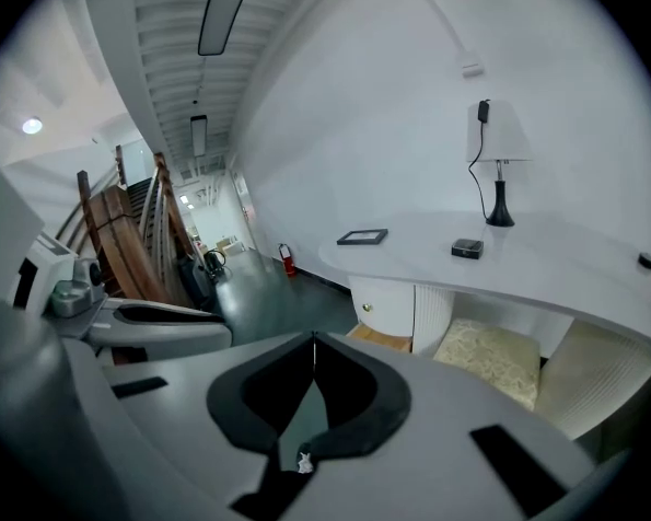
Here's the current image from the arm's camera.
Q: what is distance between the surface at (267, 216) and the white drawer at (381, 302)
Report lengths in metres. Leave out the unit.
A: 2.280
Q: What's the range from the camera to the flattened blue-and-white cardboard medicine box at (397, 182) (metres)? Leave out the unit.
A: No flattened blue-and-white cardboard medicine box in this image
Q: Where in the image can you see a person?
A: No person in view
